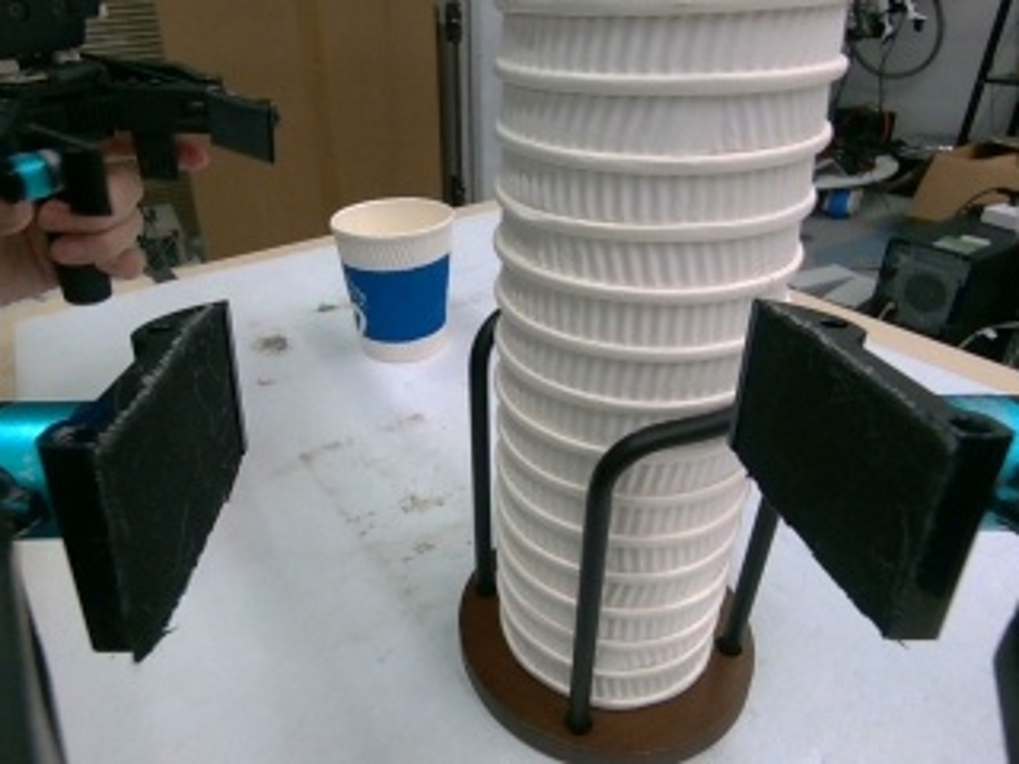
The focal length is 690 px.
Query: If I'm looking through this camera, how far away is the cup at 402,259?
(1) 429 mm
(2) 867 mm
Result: 1
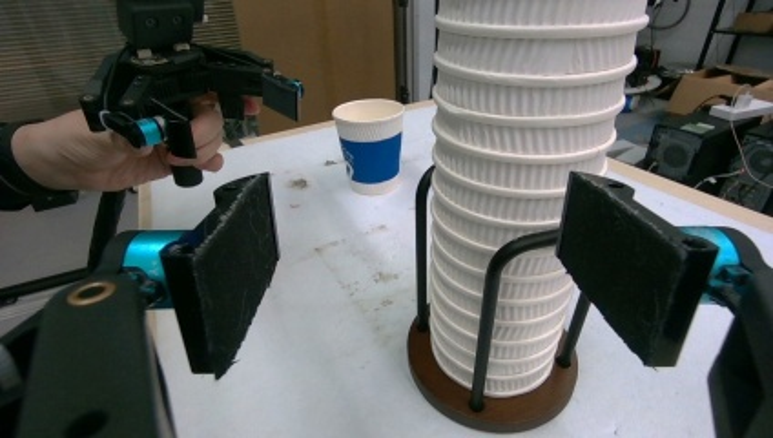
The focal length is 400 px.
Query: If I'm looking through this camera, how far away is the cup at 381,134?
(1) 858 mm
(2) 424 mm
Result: 2
